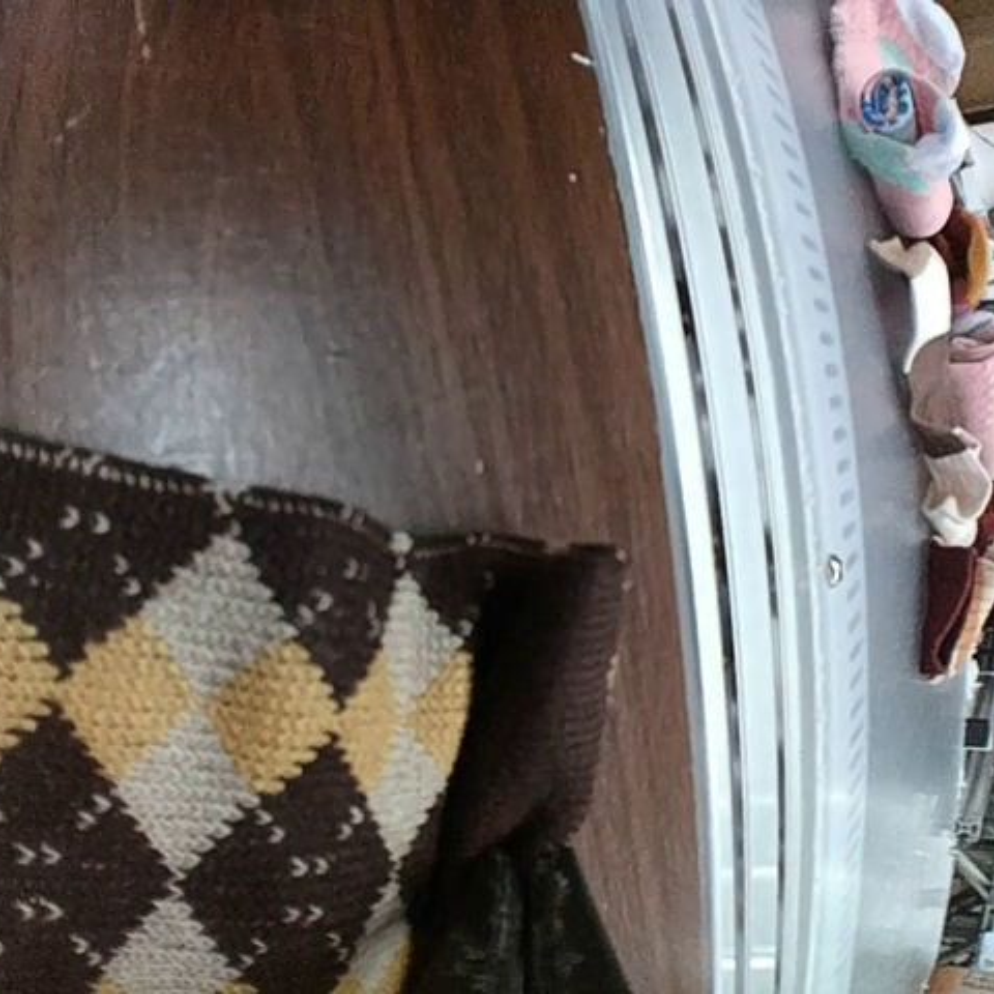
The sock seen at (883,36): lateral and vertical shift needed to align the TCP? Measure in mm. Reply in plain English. 203 mm right and 215 mm up in the end effector's frame.
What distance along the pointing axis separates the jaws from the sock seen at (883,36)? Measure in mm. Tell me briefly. That'd be 319 mm.
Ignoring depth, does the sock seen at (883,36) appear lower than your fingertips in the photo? No.
